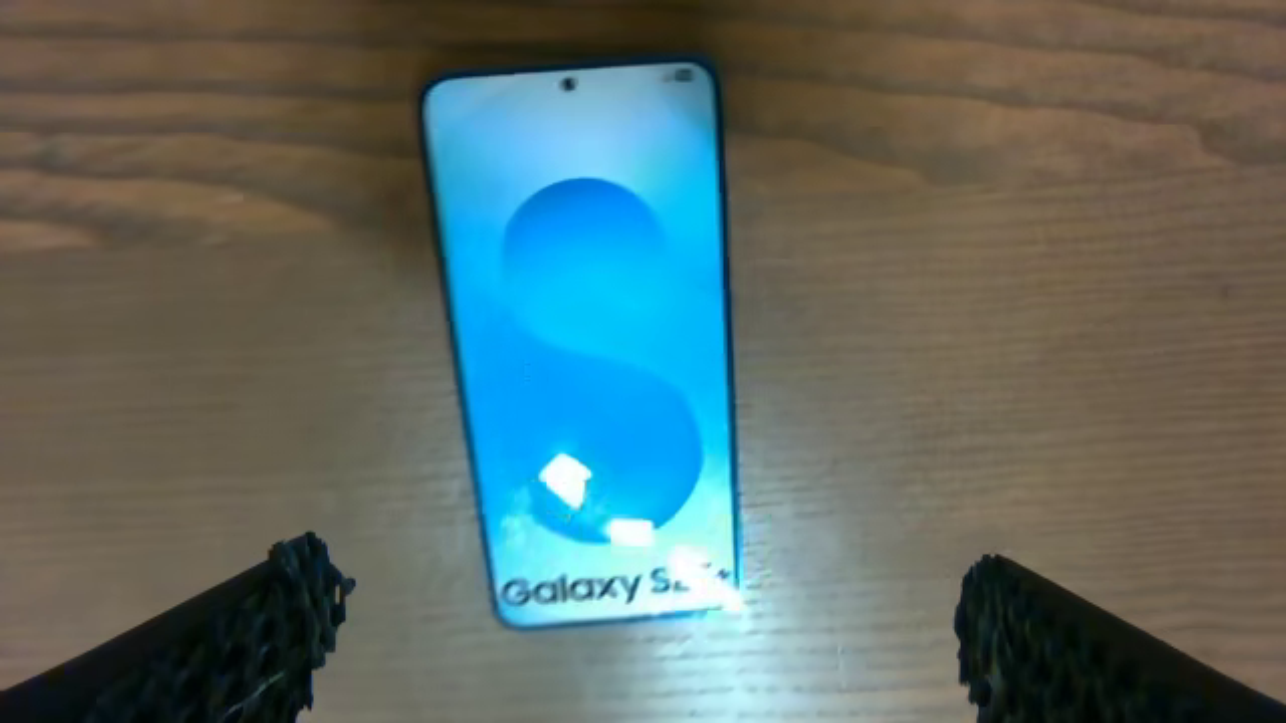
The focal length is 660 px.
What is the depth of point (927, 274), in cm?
18.6
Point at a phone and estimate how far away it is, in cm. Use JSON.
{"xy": [573, 151], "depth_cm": 16.3}
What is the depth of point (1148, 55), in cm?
17.5
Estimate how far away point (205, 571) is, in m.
0.193
